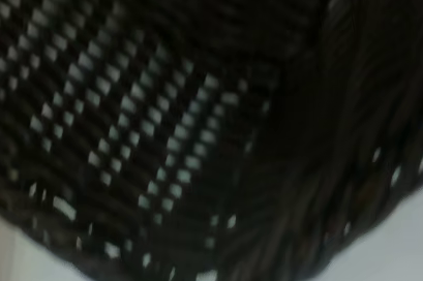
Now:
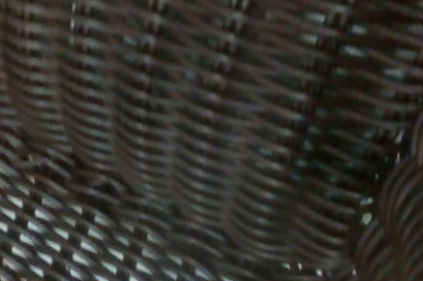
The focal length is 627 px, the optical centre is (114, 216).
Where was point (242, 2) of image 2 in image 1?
out of view
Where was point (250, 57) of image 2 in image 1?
out of view
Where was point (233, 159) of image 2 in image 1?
out of view
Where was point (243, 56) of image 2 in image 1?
out of view
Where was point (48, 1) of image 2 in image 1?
out of view
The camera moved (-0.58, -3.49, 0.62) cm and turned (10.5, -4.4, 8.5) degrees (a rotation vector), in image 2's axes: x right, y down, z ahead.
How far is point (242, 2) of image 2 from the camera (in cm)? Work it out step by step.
In image 1: out of view, so can't triangulate
Depth by eye ≈ 17.6 cm
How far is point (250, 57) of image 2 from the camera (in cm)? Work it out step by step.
In image 1: out of view, so can't triangulate
Depth by eye ≈ 18.3 cm
